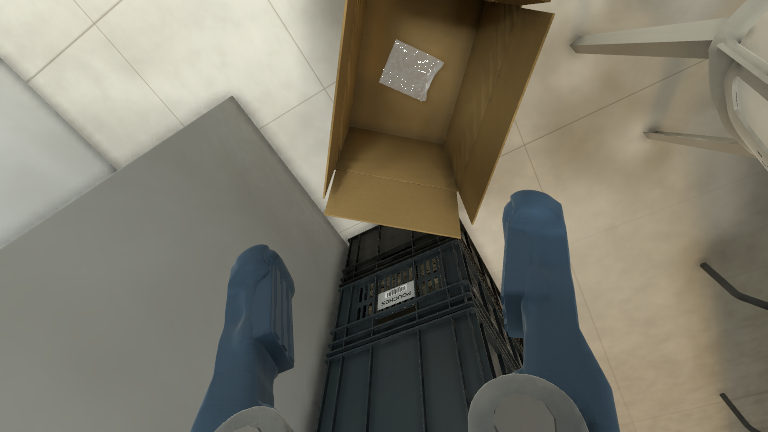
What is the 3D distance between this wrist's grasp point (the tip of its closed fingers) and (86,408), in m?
0.552

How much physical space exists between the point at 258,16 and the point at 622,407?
2.368 meters

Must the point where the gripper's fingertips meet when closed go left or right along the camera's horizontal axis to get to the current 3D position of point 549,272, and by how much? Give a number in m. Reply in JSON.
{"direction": "right", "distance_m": 0.037}

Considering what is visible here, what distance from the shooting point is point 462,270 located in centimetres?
91.3

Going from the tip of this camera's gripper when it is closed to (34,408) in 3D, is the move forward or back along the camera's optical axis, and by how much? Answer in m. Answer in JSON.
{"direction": "forward", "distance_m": 0.290}

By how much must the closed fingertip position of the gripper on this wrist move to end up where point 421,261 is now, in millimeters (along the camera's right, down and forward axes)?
(104, 119, 902)

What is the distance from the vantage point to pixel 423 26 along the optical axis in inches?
37.93

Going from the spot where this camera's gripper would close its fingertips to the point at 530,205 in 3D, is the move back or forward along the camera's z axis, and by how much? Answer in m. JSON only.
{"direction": "back", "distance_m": 0.023}

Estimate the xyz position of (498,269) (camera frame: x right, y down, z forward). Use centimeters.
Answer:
(44.5, 20.8, 140.6)

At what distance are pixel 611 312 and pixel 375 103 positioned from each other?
129.8cm

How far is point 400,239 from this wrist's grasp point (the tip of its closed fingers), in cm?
105.1

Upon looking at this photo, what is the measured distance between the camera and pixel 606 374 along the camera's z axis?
1733 mm

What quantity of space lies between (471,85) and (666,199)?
0.838 m

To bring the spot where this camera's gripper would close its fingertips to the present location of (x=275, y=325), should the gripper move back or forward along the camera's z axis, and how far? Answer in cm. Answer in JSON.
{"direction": "back", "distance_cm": 2.8}

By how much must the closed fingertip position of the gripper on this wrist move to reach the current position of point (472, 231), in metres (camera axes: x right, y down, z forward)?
(0.319, 0.047, 1.192)

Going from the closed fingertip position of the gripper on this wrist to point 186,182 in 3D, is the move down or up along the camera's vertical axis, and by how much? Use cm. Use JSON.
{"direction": "up", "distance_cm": 8.0}

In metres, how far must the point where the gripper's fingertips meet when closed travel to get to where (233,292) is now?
0.051

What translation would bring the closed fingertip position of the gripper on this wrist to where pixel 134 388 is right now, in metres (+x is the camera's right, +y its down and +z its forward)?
(-0.355, 0.235, 0.390)

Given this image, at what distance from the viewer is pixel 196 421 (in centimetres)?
7.6

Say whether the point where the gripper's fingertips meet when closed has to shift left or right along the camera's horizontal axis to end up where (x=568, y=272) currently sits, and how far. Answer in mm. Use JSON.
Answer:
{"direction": "right", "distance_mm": 40}
